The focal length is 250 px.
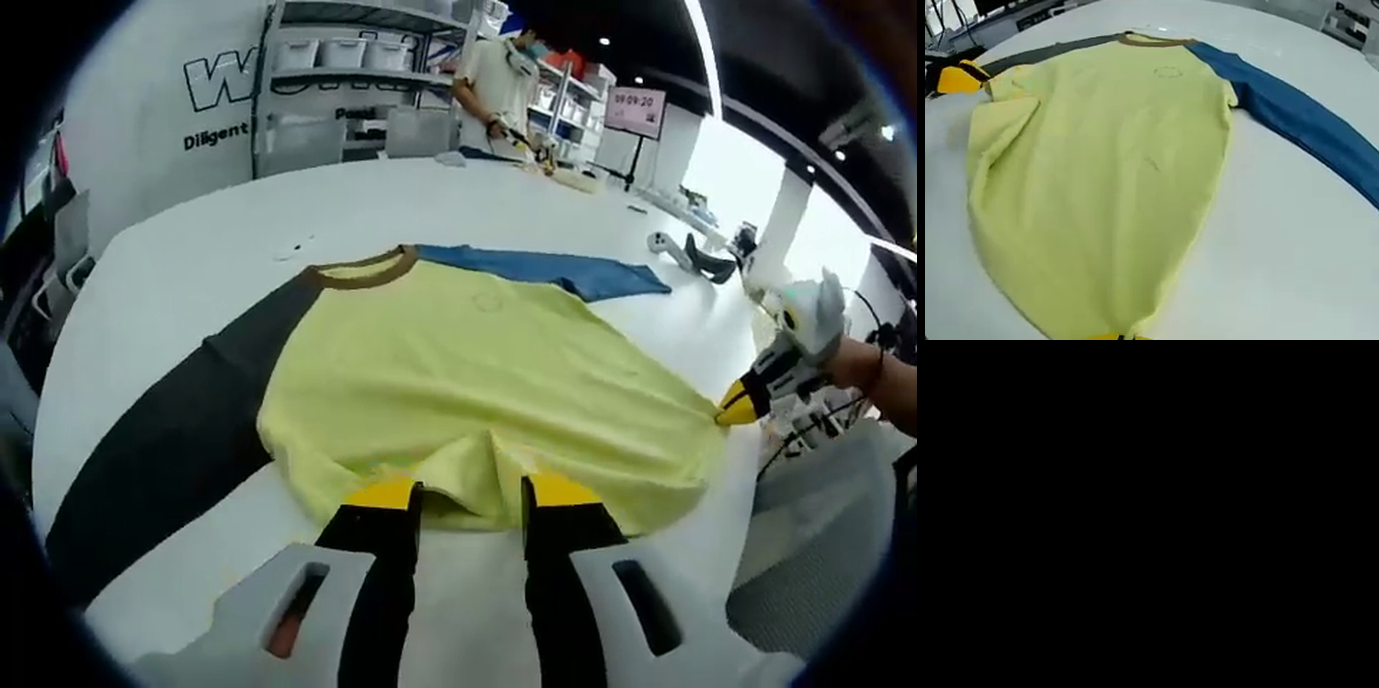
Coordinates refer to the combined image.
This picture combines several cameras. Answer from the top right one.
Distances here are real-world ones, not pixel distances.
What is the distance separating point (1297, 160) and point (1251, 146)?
0.043 meters

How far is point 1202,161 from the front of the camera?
0.598ft

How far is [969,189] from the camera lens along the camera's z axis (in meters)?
0.177

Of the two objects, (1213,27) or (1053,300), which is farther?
(1213,27)

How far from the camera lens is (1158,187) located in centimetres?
16.6

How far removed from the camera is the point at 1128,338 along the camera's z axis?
0.099 m

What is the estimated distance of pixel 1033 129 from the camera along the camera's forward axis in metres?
0.224

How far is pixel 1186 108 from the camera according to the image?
0.230m

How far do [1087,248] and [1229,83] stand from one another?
0.206 meters

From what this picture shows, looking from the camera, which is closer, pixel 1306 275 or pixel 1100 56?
pixel 1306 275

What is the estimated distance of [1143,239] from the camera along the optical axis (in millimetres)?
140

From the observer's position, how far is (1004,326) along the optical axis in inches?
4.06

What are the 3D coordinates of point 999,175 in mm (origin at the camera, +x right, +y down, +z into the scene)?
(-130, -1, 185)

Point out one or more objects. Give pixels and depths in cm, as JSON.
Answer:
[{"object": "white worktop", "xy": [1295, 270], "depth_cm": 12.6}, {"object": "yellow shirt", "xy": [1095, 164], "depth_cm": 18.4}]

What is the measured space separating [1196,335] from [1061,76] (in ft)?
1.061

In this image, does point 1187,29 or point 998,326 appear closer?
point 998,326

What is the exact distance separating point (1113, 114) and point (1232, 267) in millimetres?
167

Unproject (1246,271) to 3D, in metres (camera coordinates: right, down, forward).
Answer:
(0.056, 0.055, 0.127)
